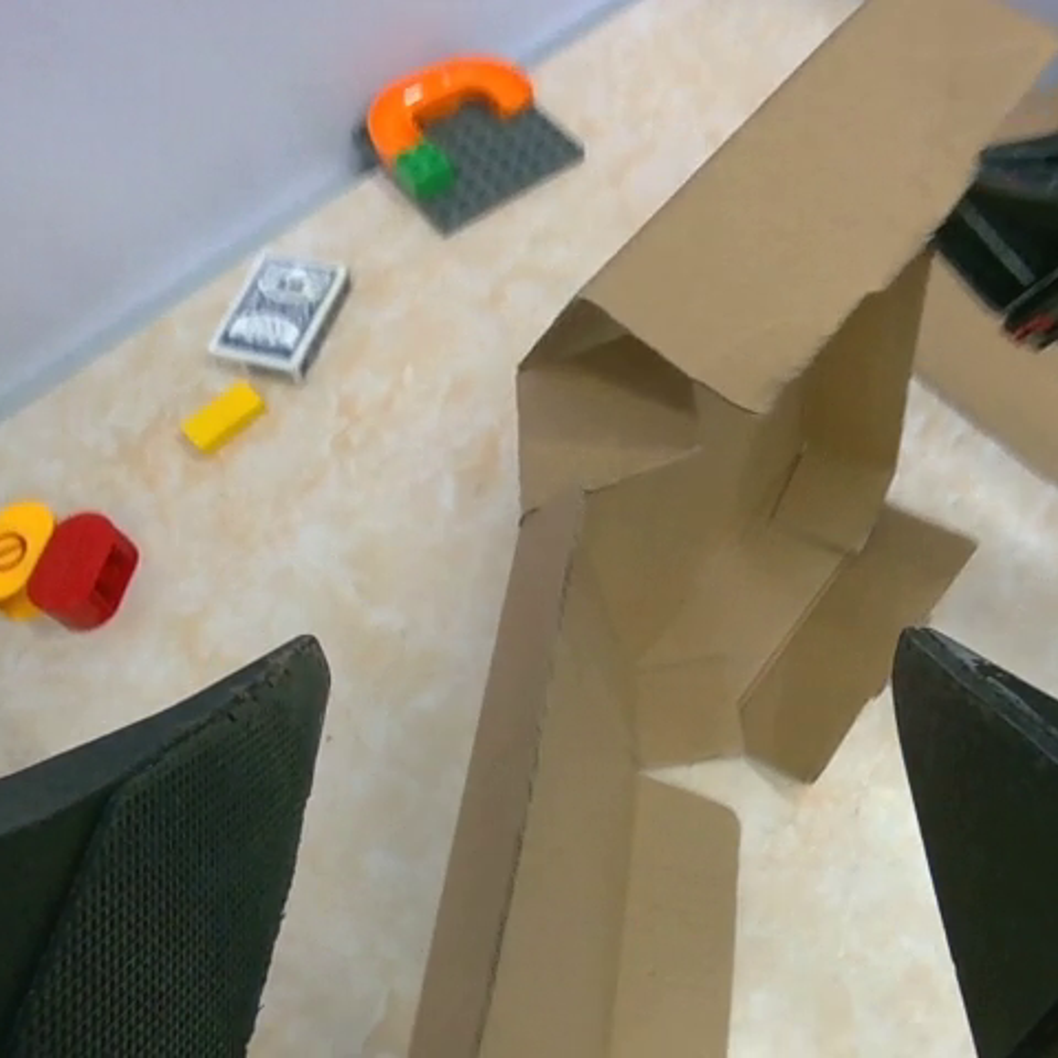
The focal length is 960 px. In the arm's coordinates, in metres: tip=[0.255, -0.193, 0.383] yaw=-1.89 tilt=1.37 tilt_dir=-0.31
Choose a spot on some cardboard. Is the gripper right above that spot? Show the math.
Cardboard: pixel (726, 574)
Where the gripper would land: (643, 923)
Offset right in the picture ≈ 0.050 m
Offset up in the picture ≈ 0.191 m
Picture right, in the arm's axes = (cos(yaw), sin(yaw)) = (cos(-1.89), sin(-1.89)) = (-0.314, -0.949)
Picture up, in the arm's axes = (-sin(yaw), cos(yaw)) = (0.949, -0.314)
Move = offset right * picture right + offset up * picture up = 0.050 * (-0.314, -0.949) + 0.191 * (0.949, -0.314) = (0.166, -0.107) m
New position = tip + move = (0.255, -0.193) + (0.166, -0.107) = (0.421, -0.300) m
Distance to move = sqrt(0.166^2 + (-0.107)^2) = 0.197 m
Lined up (within 0.02 m)? 0.197 >= 0.02, so no
